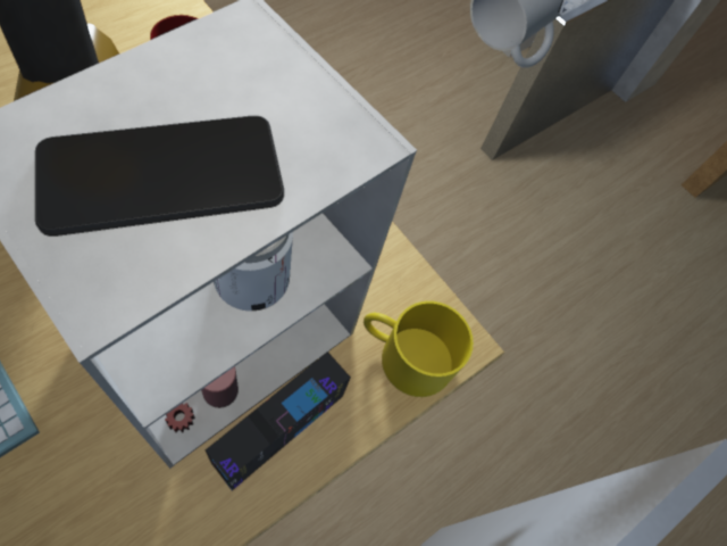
How far away does the box seen at column 277, row 421 sit from the point where this was shot? Reply in plain English.
=> The box seen at column 277, row 421 lies at roughly 0.621 metres from the camera.
Find the depth of the surface at column 226, row 375. Reply in plain English.
=> In this image, the depth of the surface at column 226, row 375 is roughly 0.640 metres.
How far away does the phone seen at column 155, row 174 sit from the point where this was shot? Reply in plain English.
=> From the lens, the phone seen at column 155, row 174 is about 0.393 metres away.
distance camera the mug seen at column 424, row 346
Reply in plain English.
=> The camera is separated from the mug seen at column 424, row 346 by 0.768 metres.
dist the surface at column 267, row 33 to the box seen at column 277, row 421? Reply in plain English.
=> The distance from the surface at column 267, row 33 to the box seen at column 277, row 421 is 0.377 metres.
Now find how far the phone seen at column 155, row 174 is from the mug seen at column 424, row 346. Reply in plain English.
=> Between the mug seen at column 424, row 346 and the phone seen at column 155, row 174, the distance is 0.461 metres.
